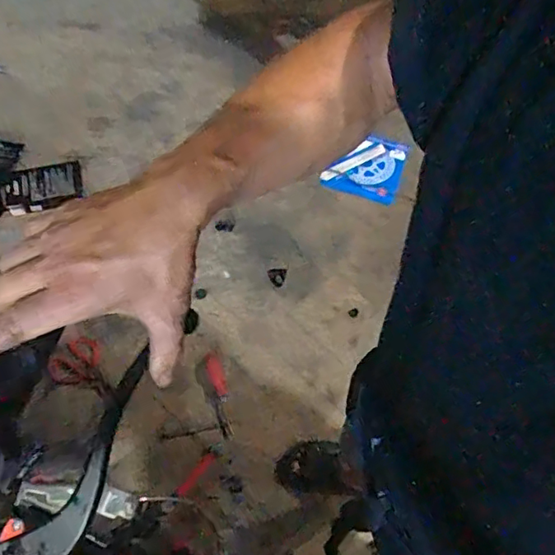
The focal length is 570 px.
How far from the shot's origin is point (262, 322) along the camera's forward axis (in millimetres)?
1374

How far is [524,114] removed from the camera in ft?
1.22

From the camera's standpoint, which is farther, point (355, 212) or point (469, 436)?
point (355, 212)

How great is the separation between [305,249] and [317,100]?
1120 mm

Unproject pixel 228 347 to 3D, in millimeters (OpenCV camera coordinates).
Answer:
(-116, 167, 1345)

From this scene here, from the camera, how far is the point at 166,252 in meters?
0.33

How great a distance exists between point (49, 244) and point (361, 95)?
22.4cm

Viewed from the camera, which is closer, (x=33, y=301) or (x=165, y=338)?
(x=33, y=301)

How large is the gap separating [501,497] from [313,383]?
945 mm

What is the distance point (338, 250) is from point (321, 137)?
115.6 centimetres

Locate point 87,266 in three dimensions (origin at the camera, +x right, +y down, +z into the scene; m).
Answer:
(-0.106, -0.006, 0.315)

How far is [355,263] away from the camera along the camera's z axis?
1547 millimetres

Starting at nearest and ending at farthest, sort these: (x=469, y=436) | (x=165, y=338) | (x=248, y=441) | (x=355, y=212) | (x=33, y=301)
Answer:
(x=33, y=301), (x=165, y=338), (x=469, y=436), (x=248, y=441), (x=355, y=212)

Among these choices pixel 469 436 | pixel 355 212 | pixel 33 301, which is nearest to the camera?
pixel 33 301

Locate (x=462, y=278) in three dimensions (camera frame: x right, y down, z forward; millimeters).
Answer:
(135, 1, 414)

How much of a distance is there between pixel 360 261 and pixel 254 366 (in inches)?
17.33

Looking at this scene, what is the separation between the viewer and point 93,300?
1.056ft

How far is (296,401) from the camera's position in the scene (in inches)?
51.54

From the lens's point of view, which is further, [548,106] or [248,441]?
[248,441]

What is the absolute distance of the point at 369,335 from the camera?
4.470 ft

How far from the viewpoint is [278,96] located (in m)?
0.37

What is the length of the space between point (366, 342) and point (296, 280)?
264 millimetres

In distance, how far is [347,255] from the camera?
153.8 centimetres
